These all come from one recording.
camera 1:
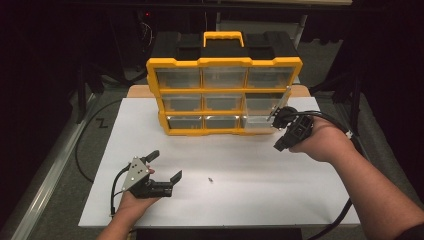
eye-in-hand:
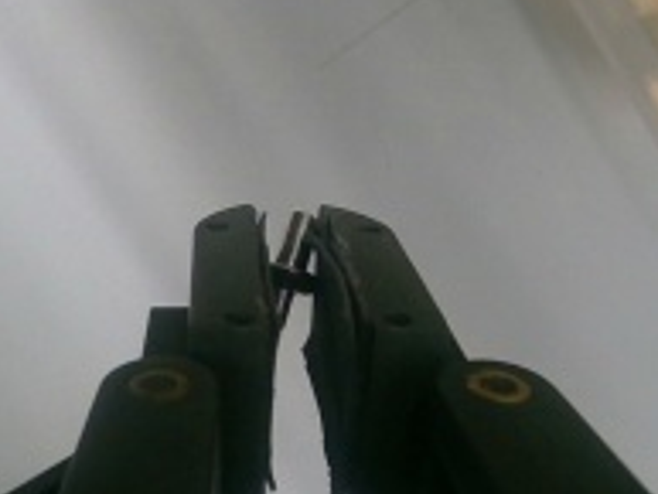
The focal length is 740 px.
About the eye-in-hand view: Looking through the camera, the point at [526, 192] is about eleven inches away.
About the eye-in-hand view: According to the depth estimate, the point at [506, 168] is eleven inches from the camera.
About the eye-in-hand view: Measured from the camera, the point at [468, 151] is ten inches away.
